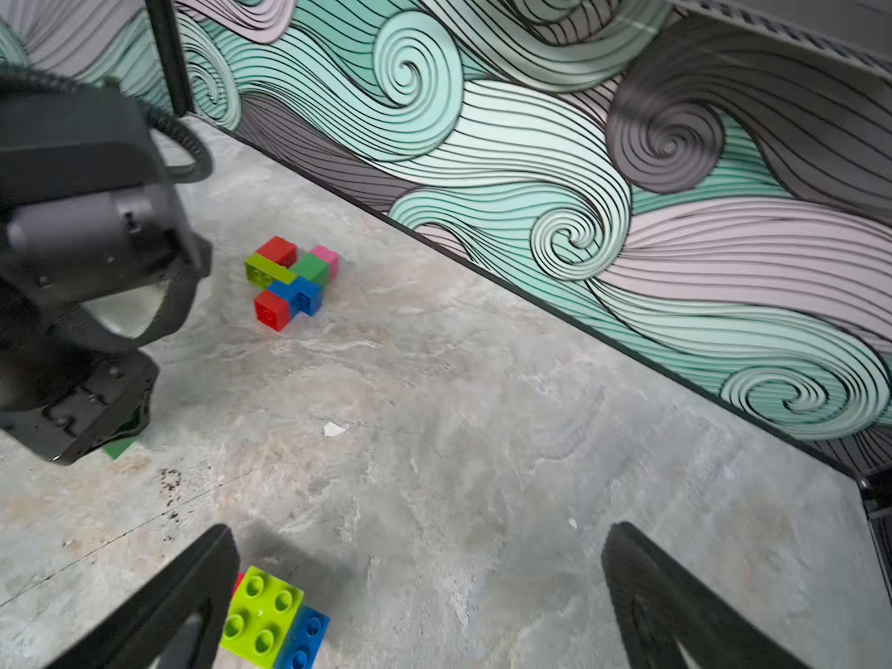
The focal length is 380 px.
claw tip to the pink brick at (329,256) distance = 426 mm
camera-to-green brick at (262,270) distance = 449 mm
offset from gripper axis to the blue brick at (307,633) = left: 65 mm; down: 167 mm
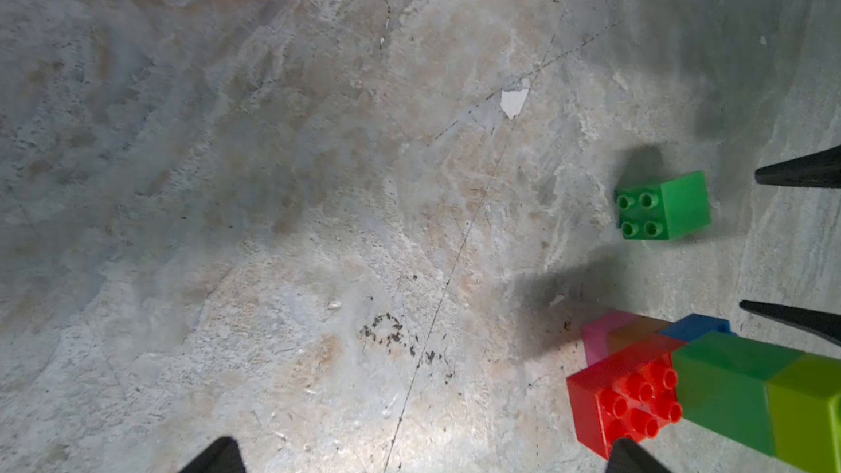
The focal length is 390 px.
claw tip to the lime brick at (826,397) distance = 150 mm
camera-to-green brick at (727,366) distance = 168 mm
